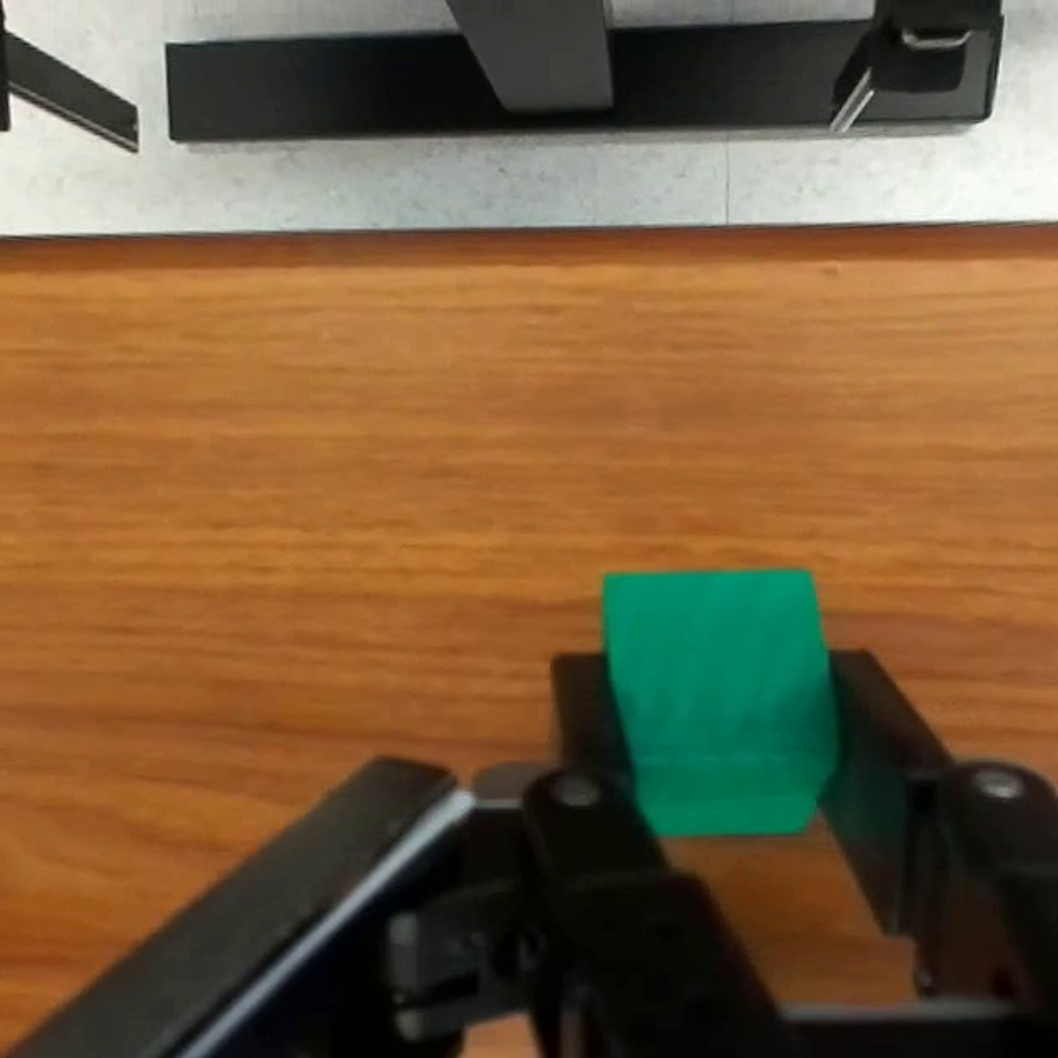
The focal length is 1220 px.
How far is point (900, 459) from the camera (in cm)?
21.5
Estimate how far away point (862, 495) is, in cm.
21.6
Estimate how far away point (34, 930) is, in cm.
25.2
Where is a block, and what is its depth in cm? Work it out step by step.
Location: (718, 668)
Endpoints: (717, 574), (724, 834)
Span in the image = √((724 − 717)² + (834 − 574)²) = 260 px
Physical span ≈ 3.5 cm
Depth = focal length × physical span / span in the image = 1220 × 3.5 / 260 = 16.4 cm
